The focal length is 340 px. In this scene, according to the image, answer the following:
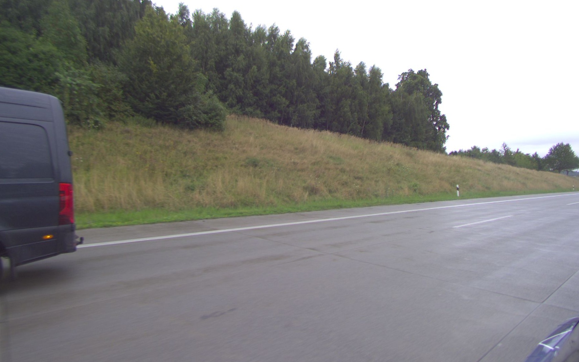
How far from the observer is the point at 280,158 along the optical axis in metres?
24.9

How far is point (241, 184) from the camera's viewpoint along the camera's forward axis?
59.7 ft

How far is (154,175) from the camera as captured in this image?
1654 centimetres

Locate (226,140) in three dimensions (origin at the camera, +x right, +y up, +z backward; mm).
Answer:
(-4753, 2971, -25172)

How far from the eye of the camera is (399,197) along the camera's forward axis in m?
22.6

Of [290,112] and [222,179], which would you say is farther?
[290,112]

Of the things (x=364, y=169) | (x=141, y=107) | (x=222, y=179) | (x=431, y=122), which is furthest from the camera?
(x=431, y=122)

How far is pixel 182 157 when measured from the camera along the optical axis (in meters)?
18.9

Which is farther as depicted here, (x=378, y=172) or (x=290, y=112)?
(x=290, y=112)

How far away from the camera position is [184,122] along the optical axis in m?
24.6

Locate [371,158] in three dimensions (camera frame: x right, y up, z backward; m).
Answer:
(8.04, 2.14, -33.14)

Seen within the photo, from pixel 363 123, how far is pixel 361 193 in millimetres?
35690

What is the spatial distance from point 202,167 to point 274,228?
11123 mm

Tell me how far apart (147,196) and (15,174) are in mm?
10716

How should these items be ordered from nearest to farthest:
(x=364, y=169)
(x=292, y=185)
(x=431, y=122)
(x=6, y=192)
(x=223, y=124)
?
(x=6, y=192) → (x=292, y=185) → (x=223, y=124) → (x=364, y=169) → (x=431, y=122)

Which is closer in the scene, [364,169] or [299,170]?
[299,170]

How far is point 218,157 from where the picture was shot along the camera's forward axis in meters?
21.8

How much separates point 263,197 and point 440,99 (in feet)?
223

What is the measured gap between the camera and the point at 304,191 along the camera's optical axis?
21080 mm

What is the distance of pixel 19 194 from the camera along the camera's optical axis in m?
4.26

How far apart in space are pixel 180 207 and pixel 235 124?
16813 mm

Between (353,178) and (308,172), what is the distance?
13.7ft

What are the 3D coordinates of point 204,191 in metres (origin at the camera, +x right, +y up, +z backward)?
(-4.25, -0.51, -16.71)
